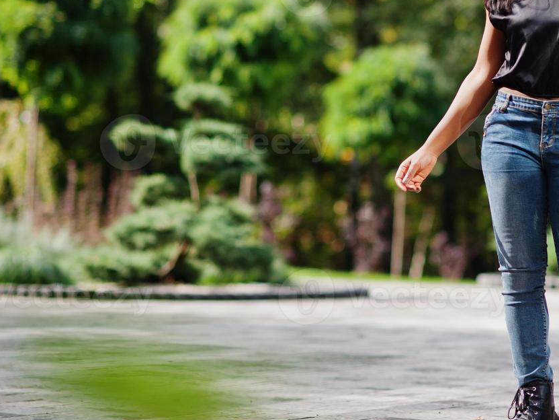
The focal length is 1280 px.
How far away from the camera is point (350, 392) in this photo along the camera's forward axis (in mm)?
6485

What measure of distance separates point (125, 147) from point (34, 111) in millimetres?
4444

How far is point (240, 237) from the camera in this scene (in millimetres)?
15286

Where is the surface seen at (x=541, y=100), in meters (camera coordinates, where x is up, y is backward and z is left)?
(0.39, -4.48, -0.93)

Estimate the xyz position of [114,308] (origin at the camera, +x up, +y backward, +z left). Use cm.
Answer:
(-98, -1293, 165)

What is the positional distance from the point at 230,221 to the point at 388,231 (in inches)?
548

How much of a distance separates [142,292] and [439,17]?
1456cm

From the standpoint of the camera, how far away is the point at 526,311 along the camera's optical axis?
15.0ft

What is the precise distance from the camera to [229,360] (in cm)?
798

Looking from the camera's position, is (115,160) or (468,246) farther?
(468,246)

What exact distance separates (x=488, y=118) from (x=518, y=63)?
10.4 inches

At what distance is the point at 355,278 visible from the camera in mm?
21722

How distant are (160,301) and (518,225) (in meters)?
10.1

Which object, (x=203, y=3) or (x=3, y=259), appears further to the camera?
(x=203, y=3)

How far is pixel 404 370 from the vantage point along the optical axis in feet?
24.9

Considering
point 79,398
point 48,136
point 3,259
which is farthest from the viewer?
point 48,136

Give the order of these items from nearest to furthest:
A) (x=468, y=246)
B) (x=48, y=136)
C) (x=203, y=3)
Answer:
(x=203, y=3) → (x=48, y=136) → (x=468, y=246)

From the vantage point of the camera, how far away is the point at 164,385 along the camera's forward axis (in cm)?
243

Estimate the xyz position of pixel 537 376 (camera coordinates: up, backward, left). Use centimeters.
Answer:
(-60, -455, -93)

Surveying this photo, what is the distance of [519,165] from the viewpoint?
449cm

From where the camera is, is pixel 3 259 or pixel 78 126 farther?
pixel 78 126

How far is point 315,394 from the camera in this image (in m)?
6.40

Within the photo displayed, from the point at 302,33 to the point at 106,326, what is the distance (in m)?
8.94
